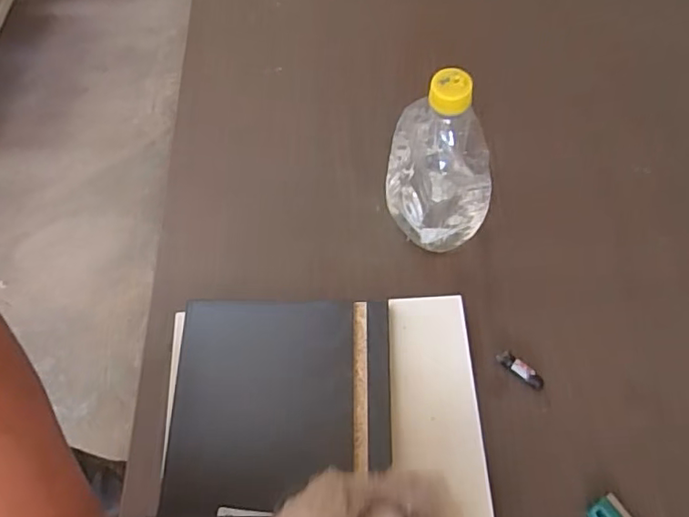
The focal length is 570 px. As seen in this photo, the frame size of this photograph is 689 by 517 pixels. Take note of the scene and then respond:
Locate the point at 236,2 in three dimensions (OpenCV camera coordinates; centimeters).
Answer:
(-13.0, -31.0, 69.2)

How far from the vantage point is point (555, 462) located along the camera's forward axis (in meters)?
0.471

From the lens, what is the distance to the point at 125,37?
61.34 inches

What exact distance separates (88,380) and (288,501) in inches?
36.01

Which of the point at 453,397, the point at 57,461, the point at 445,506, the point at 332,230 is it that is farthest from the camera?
the point at 332,230

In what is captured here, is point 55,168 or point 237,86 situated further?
point 55,168

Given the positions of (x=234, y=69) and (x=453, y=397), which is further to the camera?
(x=234, y=69)

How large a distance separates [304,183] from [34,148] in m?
1.094

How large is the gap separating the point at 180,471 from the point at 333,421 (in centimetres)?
11.8

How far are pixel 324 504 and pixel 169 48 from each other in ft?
4.695

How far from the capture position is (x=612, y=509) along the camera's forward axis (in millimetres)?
441

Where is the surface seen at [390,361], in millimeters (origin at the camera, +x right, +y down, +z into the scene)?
(39, 87, 475)

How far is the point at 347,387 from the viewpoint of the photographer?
1.482 feet

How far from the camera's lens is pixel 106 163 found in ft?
4.564

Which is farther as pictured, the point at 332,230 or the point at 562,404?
the point at 332,230

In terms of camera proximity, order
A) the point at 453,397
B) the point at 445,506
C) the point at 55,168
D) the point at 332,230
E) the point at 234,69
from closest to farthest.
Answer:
the point at 445,506 → the point at 453,397 → the point at 332,230 → the point at 234,69 → the point at 55,168

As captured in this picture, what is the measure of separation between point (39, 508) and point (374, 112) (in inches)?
18.26

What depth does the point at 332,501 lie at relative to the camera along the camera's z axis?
0.351 meters

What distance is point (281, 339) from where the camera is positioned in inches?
18.61

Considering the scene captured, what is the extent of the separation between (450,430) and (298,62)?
44.6 cm

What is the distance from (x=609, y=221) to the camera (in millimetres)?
562

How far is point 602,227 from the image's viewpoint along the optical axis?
55.9 cm

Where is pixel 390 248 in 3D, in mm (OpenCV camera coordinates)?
(46, -10, 568)
